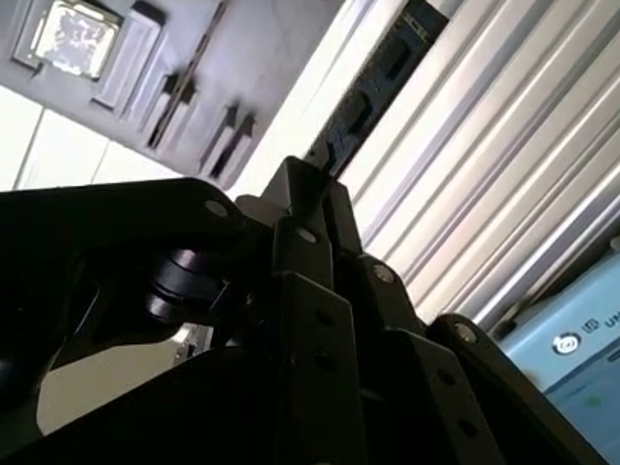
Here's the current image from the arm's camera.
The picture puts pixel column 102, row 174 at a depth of 34.3 cm.
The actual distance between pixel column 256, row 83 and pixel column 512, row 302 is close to 22.4 cm.
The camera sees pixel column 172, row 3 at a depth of 29.1 cm.
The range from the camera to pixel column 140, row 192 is 10.0 cm.
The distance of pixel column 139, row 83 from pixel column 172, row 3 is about 4.4 cm.
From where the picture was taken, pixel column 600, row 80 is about 33.0 cm away.
